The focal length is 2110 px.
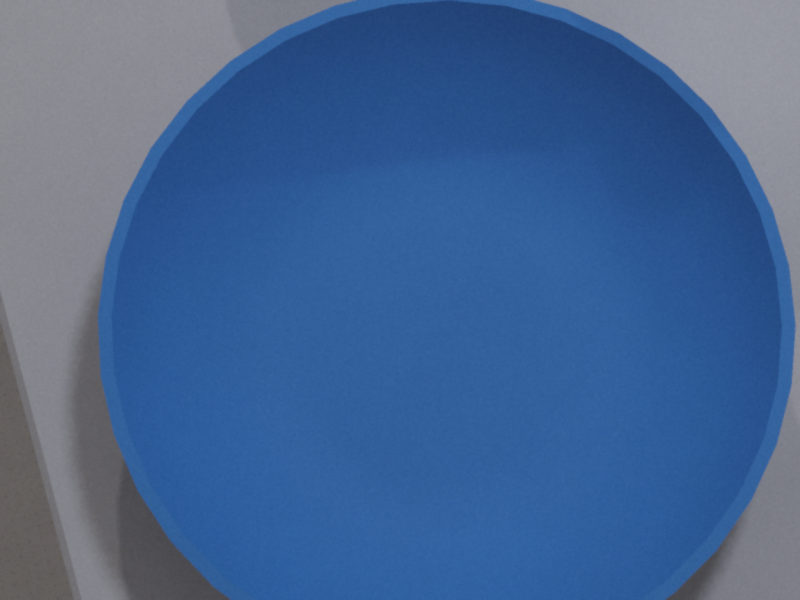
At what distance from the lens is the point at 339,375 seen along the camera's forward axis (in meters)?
0.48

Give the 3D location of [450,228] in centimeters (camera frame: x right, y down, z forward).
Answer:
(1.2, -1.7, 49.0)

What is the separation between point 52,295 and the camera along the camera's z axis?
492 millimetres

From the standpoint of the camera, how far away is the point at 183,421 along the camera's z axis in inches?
18.47

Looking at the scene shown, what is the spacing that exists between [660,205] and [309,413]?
0.306 feet

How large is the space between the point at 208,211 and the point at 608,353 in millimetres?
97

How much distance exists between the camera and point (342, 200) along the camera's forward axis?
19.36 inches

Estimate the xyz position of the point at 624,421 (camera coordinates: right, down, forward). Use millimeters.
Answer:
(51, 28, 480)

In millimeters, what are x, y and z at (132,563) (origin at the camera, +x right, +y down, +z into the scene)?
(-61, 60, 480)

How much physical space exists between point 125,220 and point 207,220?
0.02 metres

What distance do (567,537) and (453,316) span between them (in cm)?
5.8

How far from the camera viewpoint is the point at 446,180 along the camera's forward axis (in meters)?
0.49

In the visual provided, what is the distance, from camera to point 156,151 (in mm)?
466

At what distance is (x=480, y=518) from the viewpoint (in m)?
0.48

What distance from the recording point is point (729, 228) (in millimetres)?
470

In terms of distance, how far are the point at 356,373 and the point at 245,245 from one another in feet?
0.13

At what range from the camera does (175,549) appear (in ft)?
1.58

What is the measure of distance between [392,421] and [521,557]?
43mm
